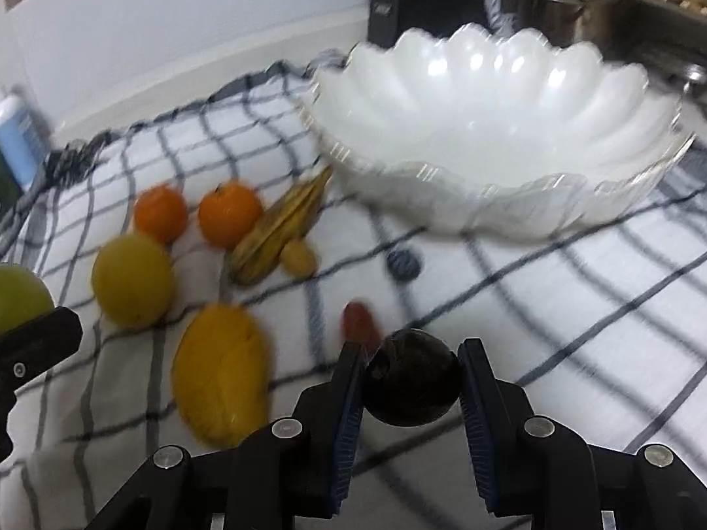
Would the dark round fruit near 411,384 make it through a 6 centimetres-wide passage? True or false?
True.

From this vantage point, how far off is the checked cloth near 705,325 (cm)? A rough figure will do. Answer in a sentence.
In this image, the depth of the checked cloth near 705,325 is roughly 19 centimetres.

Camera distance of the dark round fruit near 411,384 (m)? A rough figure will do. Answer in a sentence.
The dark round fruit near 411,384 appears at a camera distance of 0.11 metres.

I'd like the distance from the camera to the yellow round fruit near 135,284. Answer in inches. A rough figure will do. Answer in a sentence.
The range from the camera to the yellow round fruit near 135,284 is 7 inches.

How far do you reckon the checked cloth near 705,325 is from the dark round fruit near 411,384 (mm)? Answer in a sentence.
The Euclidean distance from the checked cloth near 705,325 to the dark round fruit near 411,384 measures 193 millimetres.

